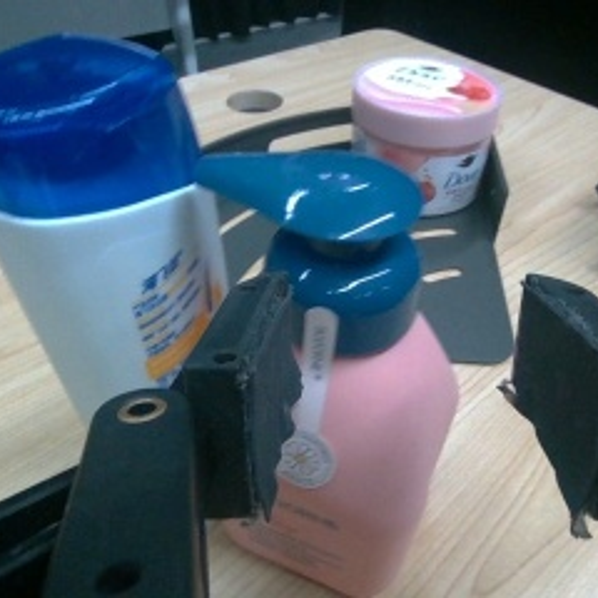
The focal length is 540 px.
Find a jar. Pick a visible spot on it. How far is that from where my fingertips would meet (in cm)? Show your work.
Where the fingertips would meet: at (402, 335), depth ≈ 11.4 cm
Jar: at (424, 100), depth ≈ 32.7 cm
Ahead = object depth - fingertip depth = 32.7 - 11.4 = 21.3 cm
Right of the fingertips ≈ 3.2 cm
Down from the fingertips ≈ -12.8 cm
Distance = sqrt(ahead^2 + right^2 + down^2) = sqrt(21.3^2 + 3.2^2 + (-12.8)^2) = 25.1 cm
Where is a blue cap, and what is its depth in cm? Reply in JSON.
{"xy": [63, 118], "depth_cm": 9.4}
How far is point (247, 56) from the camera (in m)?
2.15
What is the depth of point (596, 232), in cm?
36.3
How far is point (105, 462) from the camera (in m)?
0.06
